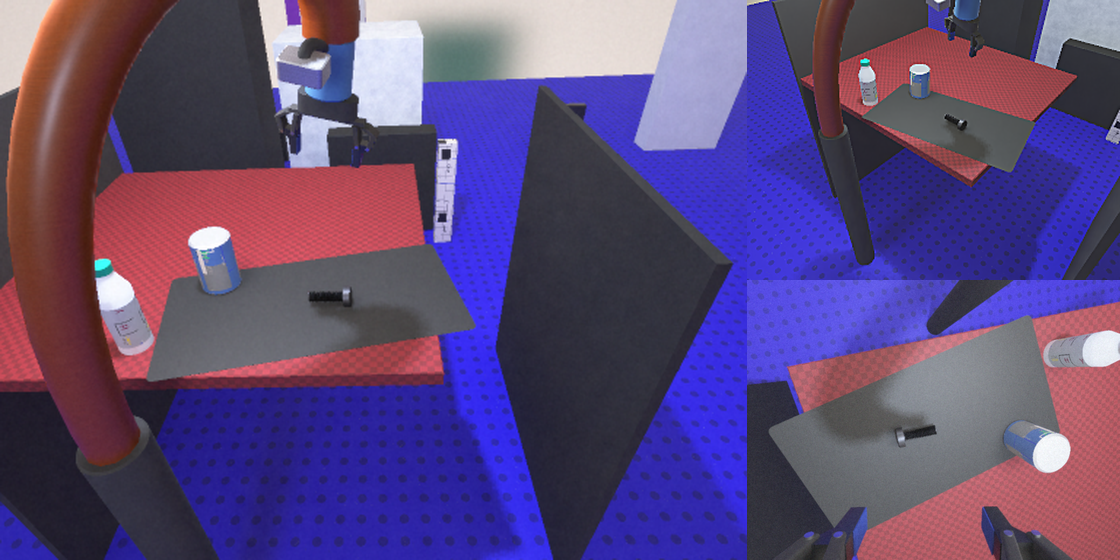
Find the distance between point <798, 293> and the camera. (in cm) Relative to the camera, point <798, 293> sits at a depth of 98.0 centimeters.
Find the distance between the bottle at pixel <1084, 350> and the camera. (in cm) Relative to the camera, the bottle at pixel <1084, 350> sits at a depth of 35.7 centimeters.
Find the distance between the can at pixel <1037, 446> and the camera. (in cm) Relative to the camera, the can at pixel <1037, 446> sits at a depth of 37.0 centimeters.
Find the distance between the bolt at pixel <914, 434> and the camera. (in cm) Relative to the camera, the bolt at pixel <914, 434> sits at a depth of 40.8 centimeters.
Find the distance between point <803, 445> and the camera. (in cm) Relative to the camera, point <803, 445> sits at a depth of 39.9 centimeters.
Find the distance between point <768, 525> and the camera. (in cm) Relative to the camera, point <768, 525> sits at a depth of 68.9 centimeters.
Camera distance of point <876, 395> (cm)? The estimated depth of point <876, 395> from the camera is 40.4 centimeters.
